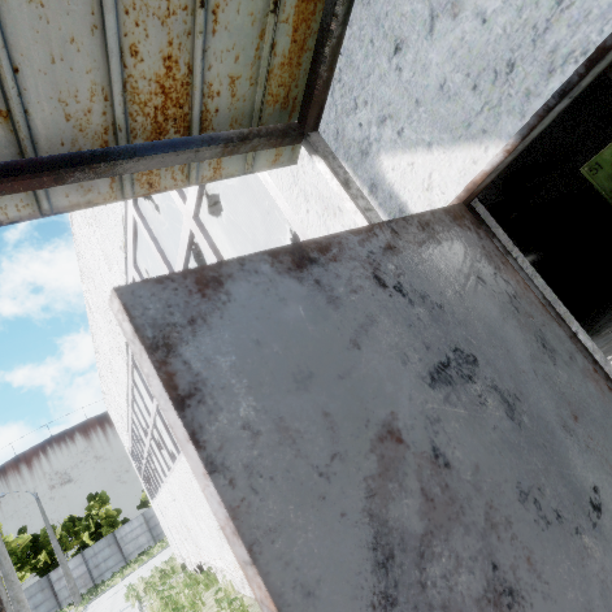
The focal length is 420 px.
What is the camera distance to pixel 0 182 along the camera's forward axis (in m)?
1.22

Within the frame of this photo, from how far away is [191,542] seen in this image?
12.4 meters

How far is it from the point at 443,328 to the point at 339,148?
111 centimetres

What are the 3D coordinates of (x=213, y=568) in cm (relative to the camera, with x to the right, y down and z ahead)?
(-210, 613, 1055)

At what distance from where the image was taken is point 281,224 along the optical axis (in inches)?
476

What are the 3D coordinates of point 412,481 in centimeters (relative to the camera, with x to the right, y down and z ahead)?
(19, 30, 74)

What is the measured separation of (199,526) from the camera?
9949 millimetres

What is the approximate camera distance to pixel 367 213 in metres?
1.65

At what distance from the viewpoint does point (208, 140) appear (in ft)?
5.05

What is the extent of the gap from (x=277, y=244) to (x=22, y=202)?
39.3 feet

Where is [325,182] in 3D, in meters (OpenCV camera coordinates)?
(0.10, -0.60, 1.96)

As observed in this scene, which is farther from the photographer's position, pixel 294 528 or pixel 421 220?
pixel 421 220

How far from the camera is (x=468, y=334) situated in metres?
1.03

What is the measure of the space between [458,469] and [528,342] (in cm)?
53

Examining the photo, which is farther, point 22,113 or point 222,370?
point 22,113

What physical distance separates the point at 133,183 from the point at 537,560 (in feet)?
5.32

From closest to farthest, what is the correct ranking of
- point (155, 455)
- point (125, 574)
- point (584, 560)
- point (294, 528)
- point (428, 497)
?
point (294, 528) → point (428, 497) → point (584, 560) → point (155, 455) → point (125, 574)

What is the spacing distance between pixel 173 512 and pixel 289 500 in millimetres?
14603

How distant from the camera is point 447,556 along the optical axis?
70 centimetres

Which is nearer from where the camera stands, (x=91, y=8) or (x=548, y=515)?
(x=548, y=515)

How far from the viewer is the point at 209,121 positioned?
1.54 meters

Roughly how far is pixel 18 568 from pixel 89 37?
56782 mm

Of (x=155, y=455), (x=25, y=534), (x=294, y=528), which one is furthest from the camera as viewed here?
(x=25, y=534)
